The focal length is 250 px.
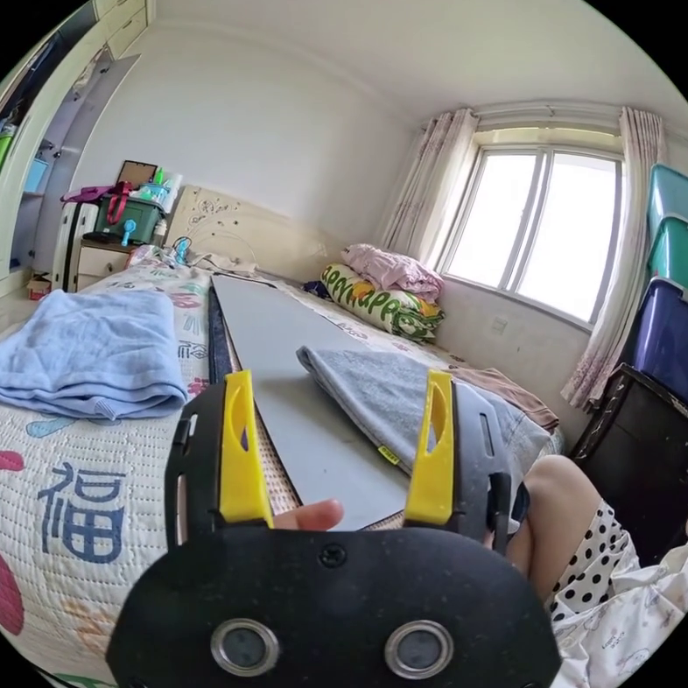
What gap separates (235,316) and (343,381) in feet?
1.468

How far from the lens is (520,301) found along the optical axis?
1519 mm

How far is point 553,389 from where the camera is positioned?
3.950ft

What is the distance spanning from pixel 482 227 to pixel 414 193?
82.3 cm

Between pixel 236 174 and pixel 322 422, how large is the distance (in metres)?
2.542

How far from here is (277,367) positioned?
18.39 inches

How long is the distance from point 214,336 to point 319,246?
2.285 metres

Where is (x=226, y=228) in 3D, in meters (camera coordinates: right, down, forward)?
(-1.082, -1.085, 2.007)

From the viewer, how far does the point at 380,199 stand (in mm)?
2706

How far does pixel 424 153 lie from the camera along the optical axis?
7.347ft

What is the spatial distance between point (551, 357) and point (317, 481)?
1725 mm

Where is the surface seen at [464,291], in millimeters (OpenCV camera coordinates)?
(993, -441, 1881)

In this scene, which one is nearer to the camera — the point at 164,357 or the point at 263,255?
the point at 164,357

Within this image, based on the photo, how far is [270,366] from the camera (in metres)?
0.462

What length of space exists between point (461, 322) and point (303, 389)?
5.925ft

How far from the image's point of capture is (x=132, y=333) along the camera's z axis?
29.6cm

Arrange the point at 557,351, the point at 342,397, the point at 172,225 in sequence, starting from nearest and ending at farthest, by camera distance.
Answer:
the point at 342,397
the point at 557,351
the point at 172,225

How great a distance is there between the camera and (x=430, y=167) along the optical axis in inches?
85.67

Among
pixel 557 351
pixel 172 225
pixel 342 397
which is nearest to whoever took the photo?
pixel 342 397

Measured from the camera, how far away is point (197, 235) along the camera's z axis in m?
1.879

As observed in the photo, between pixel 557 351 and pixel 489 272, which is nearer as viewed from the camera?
pixel 557 351

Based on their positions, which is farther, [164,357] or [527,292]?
[527,292]

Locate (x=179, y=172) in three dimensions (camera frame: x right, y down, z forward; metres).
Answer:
(-1.484, -1.605, 1.631)
